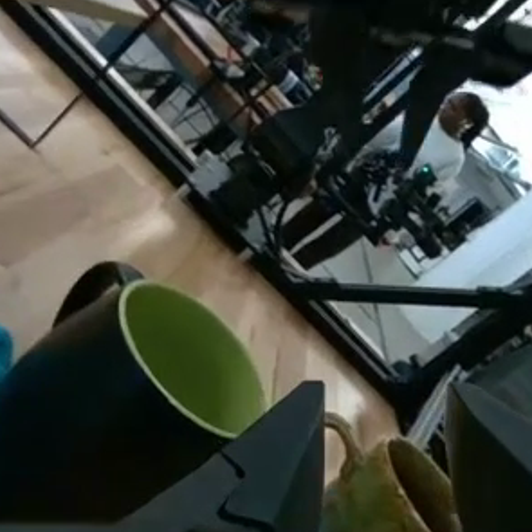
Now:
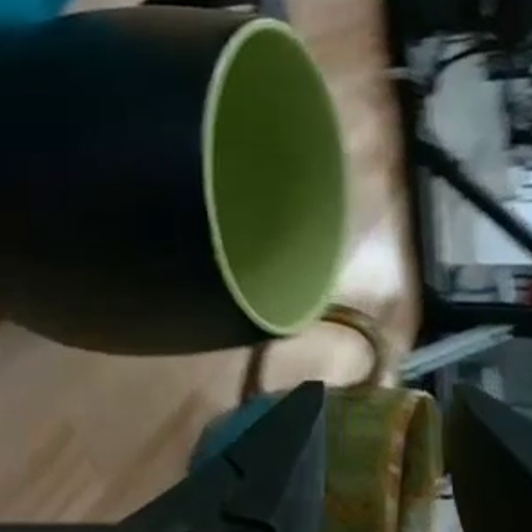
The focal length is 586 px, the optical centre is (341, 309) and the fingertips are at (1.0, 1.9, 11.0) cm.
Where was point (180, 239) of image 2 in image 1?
[150, 426]
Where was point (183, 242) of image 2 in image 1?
[153, 426]
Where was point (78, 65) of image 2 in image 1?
[47, 378]
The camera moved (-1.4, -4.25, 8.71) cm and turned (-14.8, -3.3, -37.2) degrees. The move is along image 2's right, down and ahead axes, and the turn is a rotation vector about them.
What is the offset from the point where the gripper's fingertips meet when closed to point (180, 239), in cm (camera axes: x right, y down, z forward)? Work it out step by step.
Same point in image 1: (150, 426)
Lens distortion: small
With the camera's turn undone = (150, 426) rotated by (14.8, 3.3, 37.2) degrees = (199, 156)
Disparity in y = 156 - 239 = -83 px
Pixels from centre = 156 - 309 = -153 px
Depth = (focal length * move down - pixels from centre * move ahead) / disparity = (586 * (-4.25) - (-153) * 8.71) / (-83) = (-2490.5 - (-1332.63)) / (-83) = -1157.87 / (-83) = 14.0 cm
Right of the camera = (x - centre x) * depth / focal length = (180 - 341) * 14.0 / 586 = -3.8 cm
Down from the camera = (y - centre y) * depth / focal length = (239 - 309) * 14.0 / 586 = -1.7 cm
From the fingertips = (right, down, depth) - fingertips = (-3.8, -1.7, 14.0) - (1.0, 1.9, 11.0) = (-4.8, -3.6, 3.0) cm
Between the fingers? no
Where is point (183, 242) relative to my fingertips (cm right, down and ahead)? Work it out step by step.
Same point in image 1: (153, 426)
Lens distortion: small
With the camera's turn undone = (153, 426) rotated by (14.8, 3.3, 37.2) degrees = (202, 157)
Disparity in y = 157 - 242 = -85 px
Pixels from centre = 157 - 309 = -152 px
Depth = (focal length * move down - pixels from centre * move ahead) / disparity = (586 * (-4.25) - (-152) * 8.71) / (-85) = (-2490.5 - (-1323.92)) / (-85) = -1166.58 / (-85) = 13.7 cm
Right of the camera = (x - centre x) * depth / focal length = (183 - 341) * 13.7 / 586 = -3.7 cm
Down from the camera = (y - centre y) * depth / focal length = (242 - 309) * 13.7 / 586 = -1.6 cm
From the fingertips = (right, down, depth) - fingertips = (-3.7, -1.6, 13.7) - (1.0, 1.9, 11.0) = (-4.7, -3.5, 2.7) cm
Between the fingers? no
